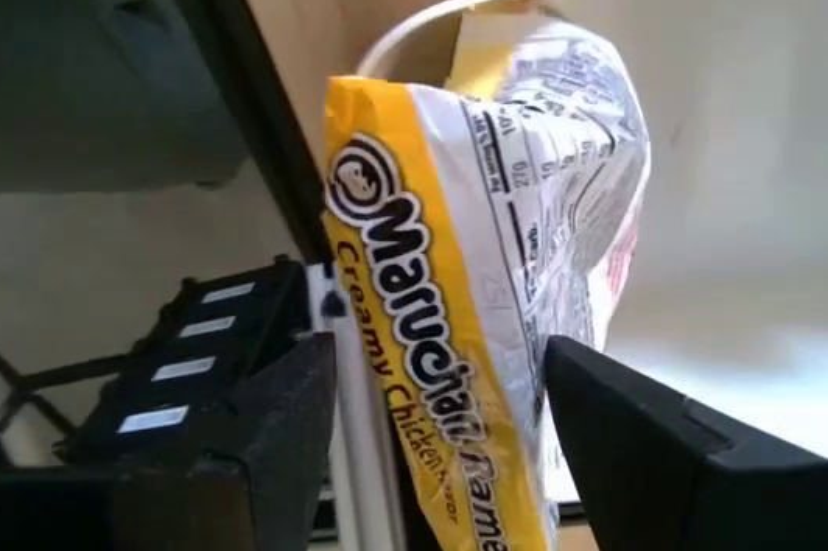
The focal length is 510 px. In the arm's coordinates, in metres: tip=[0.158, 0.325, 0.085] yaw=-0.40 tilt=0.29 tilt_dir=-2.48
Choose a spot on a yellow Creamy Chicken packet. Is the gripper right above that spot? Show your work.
Yellow Creamy Chicken packet: at (481, 288)
Going straight down, the gripper lands at: (446, 359)
Offset right in the picture ≈ 0.005 m
Offset up in the picture ≈ 0.026 m
Picture right, in the arm's axes = (cos(yaw), sin(yaw)) = (cos(-0.40), sin(-0.40)) = (0.921, -0.389)
Picture up, in the arm's axes = (-sin(yaw), cos(yaw)) = (0.389, 0.921)
Move = offset right * picture right + offset up * picture up = 0.005 * (0.921, -0.389) + 0.026 * (0.389, 0.921) = (0.015, 0.022) m
New position = tip + move = (0.158, 0.325) + (0.015, 0.022) = (0.173, 0.347) m
Length of the move = sqrt(0.015^2 + 0.022^2) = 0.027 m
Lined up (within 0.02 m)? 0.027 >= 0.02, so no
